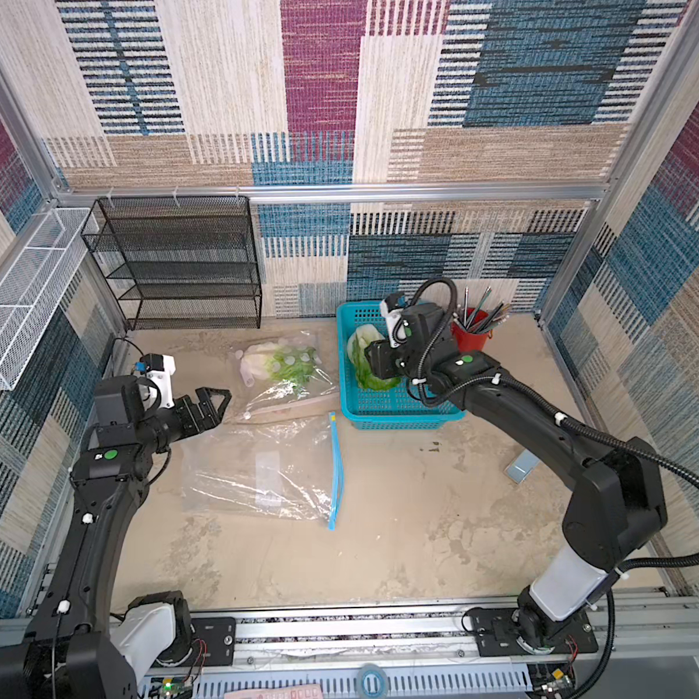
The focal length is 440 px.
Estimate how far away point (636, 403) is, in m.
0.925
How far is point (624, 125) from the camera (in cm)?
87.5
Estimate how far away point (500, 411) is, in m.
0.570
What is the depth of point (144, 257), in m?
1.107
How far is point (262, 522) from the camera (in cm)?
87.7
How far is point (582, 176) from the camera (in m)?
0.959
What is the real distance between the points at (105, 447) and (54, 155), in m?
0.659
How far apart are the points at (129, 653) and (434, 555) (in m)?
0.555
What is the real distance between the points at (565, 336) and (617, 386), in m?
0.226
